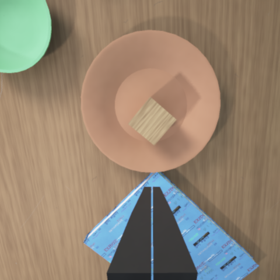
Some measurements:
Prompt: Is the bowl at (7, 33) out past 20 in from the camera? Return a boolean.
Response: false

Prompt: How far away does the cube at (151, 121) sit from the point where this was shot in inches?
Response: Roughly 7.5 in.

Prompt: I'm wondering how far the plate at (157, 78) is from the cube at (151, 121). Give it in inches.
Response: Roughly 2.4 in.

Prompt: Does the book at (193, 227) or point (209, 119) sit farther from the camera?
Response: I'd go with the book at (193, 227).

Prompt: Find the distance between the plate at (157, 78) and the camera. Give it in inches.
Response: Close to 8.5 in.

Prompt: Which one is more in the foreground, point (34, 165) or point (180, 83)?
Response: Point (180, 83).

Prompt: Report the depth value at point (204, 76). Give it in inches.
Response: 7.9 in from the camera.

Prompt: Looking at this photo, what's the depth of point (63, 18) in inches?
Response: 8.4 in, roughly.

